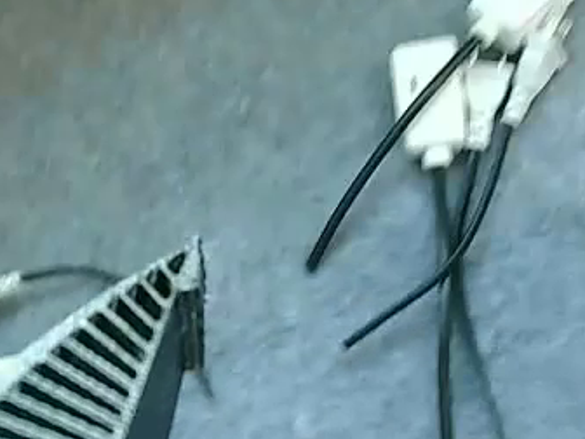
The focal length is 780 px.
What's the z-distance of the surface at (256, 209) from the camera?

38.2 cm.

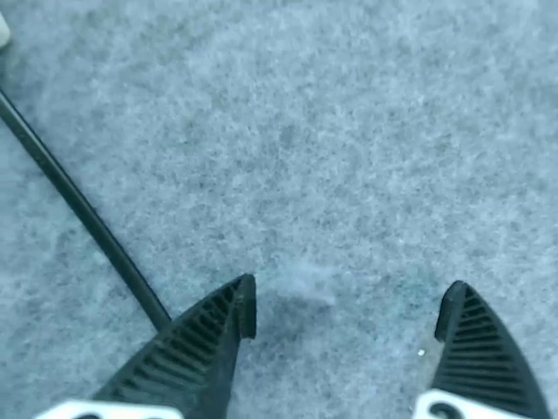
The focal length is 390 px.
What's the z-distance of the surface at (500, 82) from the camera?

12.2 cm.

